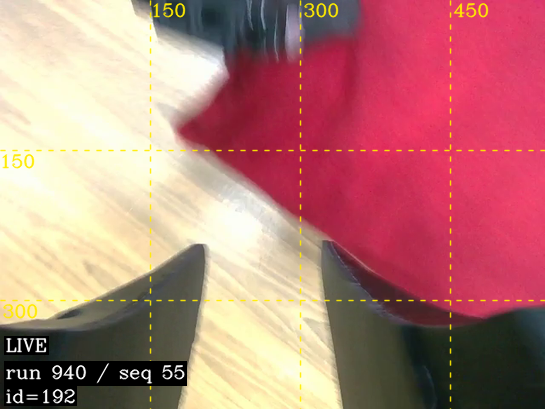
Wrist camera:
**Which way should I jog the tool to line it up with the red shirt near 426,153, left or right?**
right

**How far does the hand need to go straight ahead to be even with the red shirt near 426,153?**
6.8 centimeters

